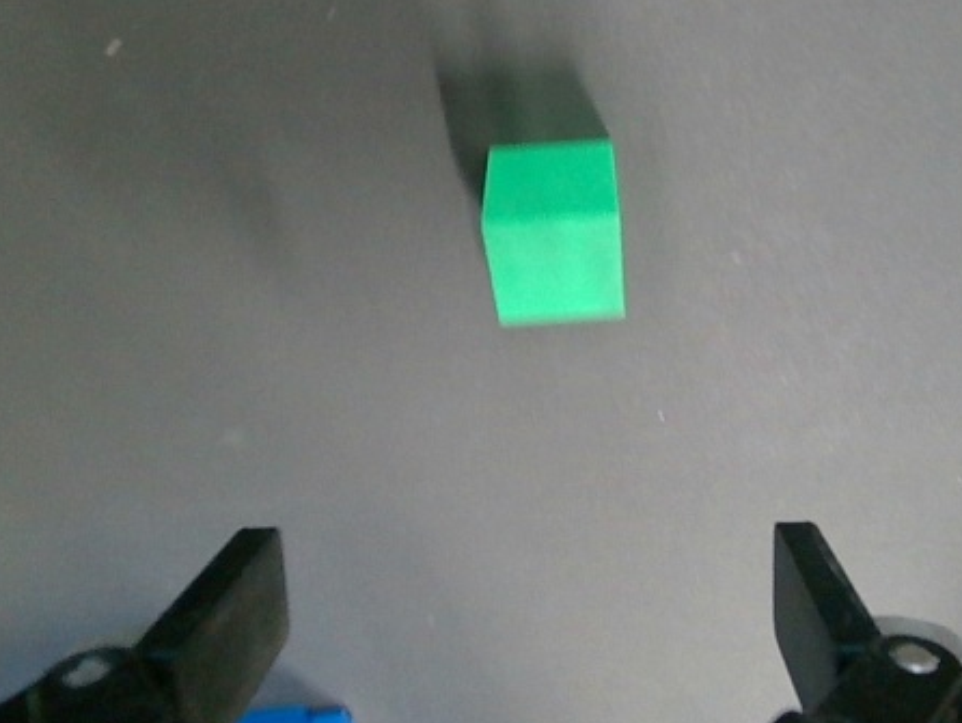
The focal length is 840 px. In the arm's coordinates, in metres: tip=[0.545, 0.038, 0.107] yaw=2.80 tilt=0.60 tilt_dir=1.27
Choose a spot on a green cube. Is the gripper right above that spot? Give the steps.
Green cube: at (553, 234)
Going straight down, the gripper lands at: (535, 299)
Gap right in the image ~ 0.006 m
Gap up in the image ~ 0.022 m
Image right, in the arm's axes = (cos(yaw), sin(yaw)) = (cos(2.80), sin(2.80)) = (-0.942, 0.335)
Image up, in the arm's axes = (-sin(yaw), cos(yaw)) = (-0.335, -0.942)
Move = gap right * image right + gap up * image up = 0.006 * (-0.942, 0.335) + 0.022 * (-0.335, -0.942) = (-0.013, -0.019) m
New position = tip + move = (0.545, 0.038) + (-0.013, -0.019) = (0.532, 0.019) m
Distance to move = sqrt((-0.013)**2 + (-0.019)**2) = 0.023 m
Lined up (within 0.02 m)? 0.023 >= 0.02, so no
